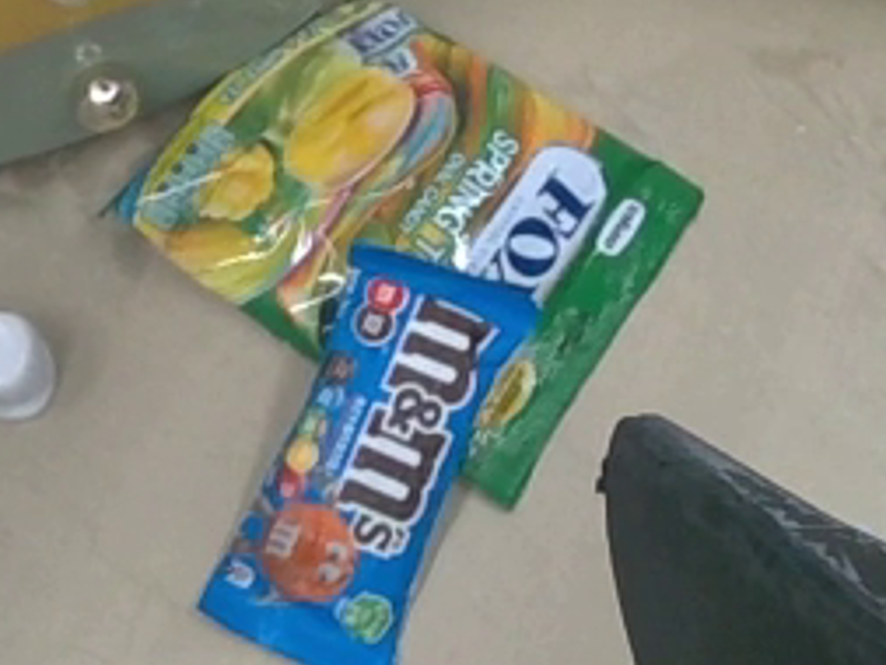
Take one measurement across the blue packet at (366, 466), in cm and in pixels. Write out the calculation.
Physical span ≈ 13.4 cm
Edge pixels: (290, 655), (447, 266)
Span in pixels = √((447 - 290)² + (655 - 266)²) = 419 px
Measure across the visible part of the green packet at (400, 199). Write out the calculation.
Physical span ≈ 16.1 cm
Edge pixels: (232, 74), (603, 350)
Span in pixels = √((603 - 232)² + (350 - 74)²) = 462 px
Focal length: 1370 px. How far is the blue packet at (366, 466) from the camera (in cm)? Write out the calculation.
Distance = focal length · physical span / span in pixels = 1370 · 13.4 / 419 = 43.8 cm
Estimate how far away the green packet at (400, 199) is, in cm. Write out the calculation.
Distance = focal length · physical span / span in pixels = 1370 · 16.1 / 462 = 47.7 cm
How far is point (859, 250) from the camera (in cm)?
48.6
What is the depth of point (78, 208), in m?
0.50
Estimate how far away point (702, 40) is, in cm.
52.1
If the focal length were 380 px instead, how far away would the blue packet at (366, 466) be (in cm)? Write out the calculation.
Distance = focal length · physical span / span in pixels = 380 · 13.4 / 419 = 12.2 cm
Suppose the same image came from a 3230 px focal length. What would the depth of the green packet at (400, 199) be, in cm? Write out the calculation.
Distance = focal length · physical span / span in pixels = 3230 · 16.1 / 462 = 112.6 cm
